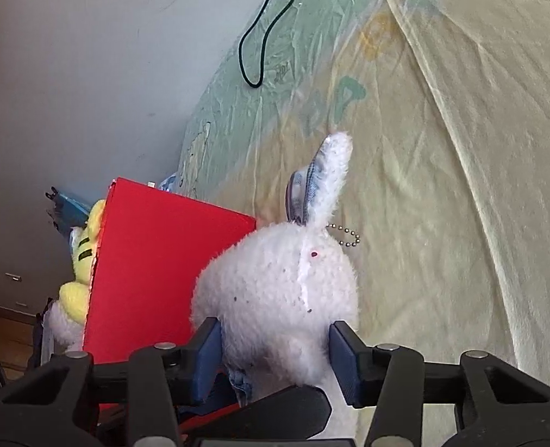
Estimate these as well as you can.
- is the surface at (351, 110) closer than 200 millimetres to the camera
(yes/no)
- no
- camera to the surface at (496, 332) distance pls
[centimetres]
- 13.0 centimetres
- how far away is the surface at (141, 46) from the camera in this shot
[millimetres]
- 640 millimetres
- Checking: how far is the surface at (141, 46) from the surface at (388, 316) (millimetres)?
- 647 millimetres
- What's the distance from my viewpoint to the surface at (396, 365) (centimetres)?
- 8.6 centimetres
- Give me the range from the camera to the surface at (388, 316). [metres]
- 0.184 metres
